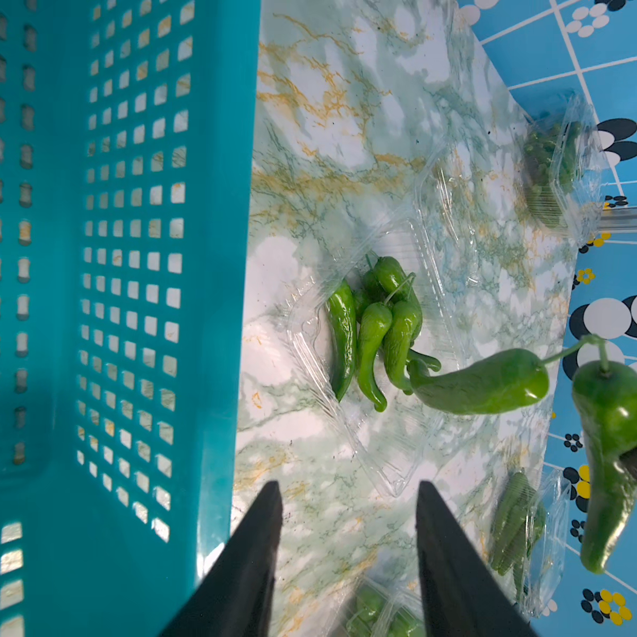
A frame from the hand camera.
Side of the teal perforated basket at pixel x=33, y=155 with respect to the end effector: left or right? Looks like left.
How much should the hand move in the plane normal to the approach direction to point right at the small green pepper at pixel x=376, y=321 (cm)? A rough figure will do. It's 3 cm to the right and 5 cm down in the gripper's frame.
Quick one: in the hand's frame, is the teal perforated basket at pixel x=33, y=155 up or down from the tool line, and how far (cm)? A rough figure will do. Move 7 cm up.
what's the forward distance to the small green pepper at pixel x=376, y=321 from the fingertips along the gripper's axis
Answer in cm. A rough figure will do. That'd be 17 cm.
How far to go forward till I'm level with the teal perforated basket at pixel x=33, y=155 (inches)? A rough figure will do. I'd say 4 in.
